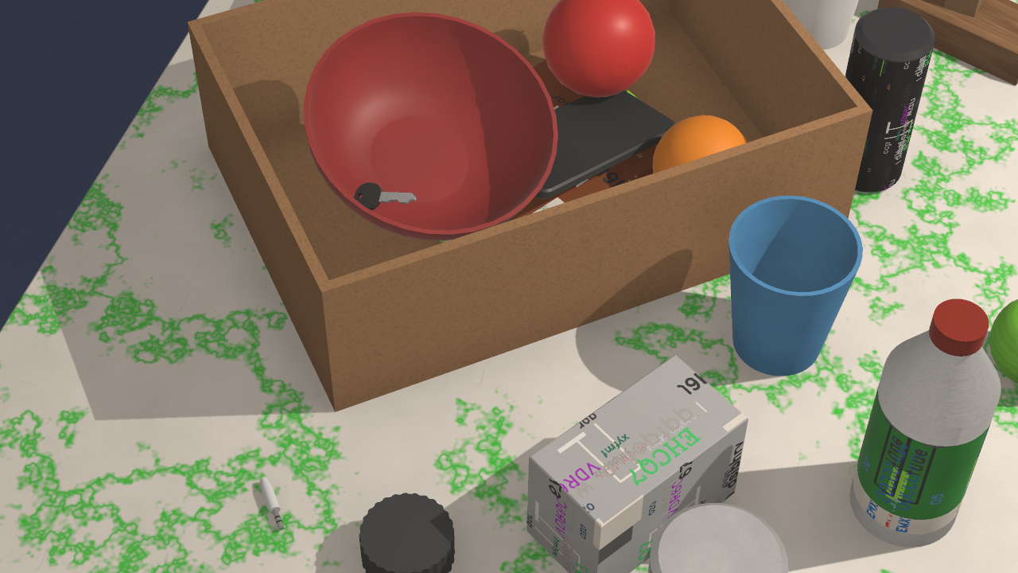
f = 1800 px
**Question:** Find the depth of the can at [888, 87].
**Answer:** In this image, the depth of the can at [888, 87] is roughly 3.9 ft.

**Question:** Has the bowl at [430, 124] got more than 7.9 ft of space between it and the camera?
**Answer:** no

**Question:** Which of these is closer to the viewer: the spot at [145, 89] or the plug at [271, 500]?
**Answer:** Between the spot at [145, 89] and the plug at [271, 500], the one more in the foreground is the plug at [271, 500].

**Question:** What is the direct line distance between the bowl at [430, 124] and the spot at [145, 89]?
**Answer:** The real-world distance between the bowl at [430, 124] and the spot at [145, 89] is approximately 4.9 ft.

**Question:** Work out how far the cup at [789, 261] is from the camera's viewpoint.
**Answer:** The distance from the camera to the cup at [789, 261] is 3.9 ft.

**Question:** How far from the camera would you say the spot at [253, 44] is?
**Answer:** The spot at [253, 44] lies at roughly 4.1 ft from the camera.

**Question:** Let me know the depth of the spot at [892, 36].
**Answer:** The spot at [892, 36] sits 3.9 ft from the camera.

